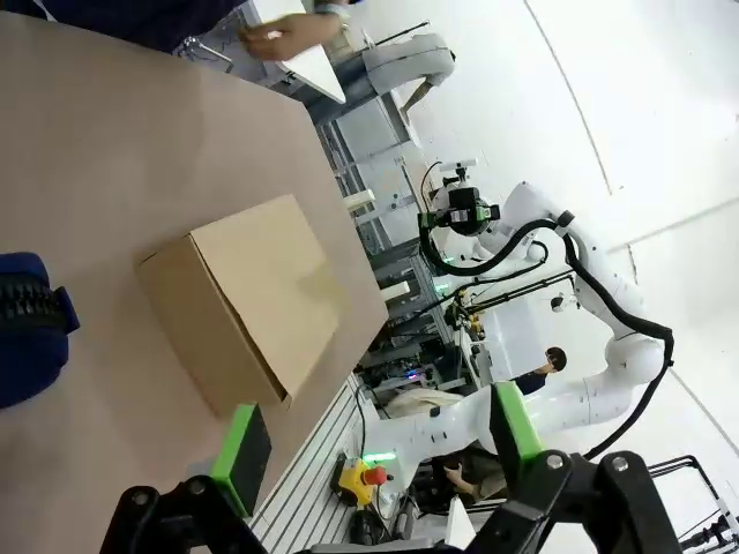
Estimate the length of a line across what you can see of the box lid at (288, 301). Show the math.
Physical size ≈ 18.8 cm
Edge pixels: (240, 212), (319, 357)
Size in pixels = sqrt((319 - 240)^2 + (357 - 212)^2) = 165 px
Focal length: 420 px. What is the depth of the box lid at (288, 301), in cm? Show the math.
Depth = focal length * physical size / size in pixels = 420 * 18.8 / 165 = 47.9 cm
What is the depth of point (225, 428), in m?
0.413
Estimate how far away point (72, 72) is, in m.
0.325
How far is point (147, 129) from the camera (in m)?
0.432
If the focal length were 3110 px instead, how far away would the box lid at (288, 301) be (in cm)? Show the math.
Depth = focal length * physical size / size in pixels = 3110 * 18.8 / 165 = 354.4 cm
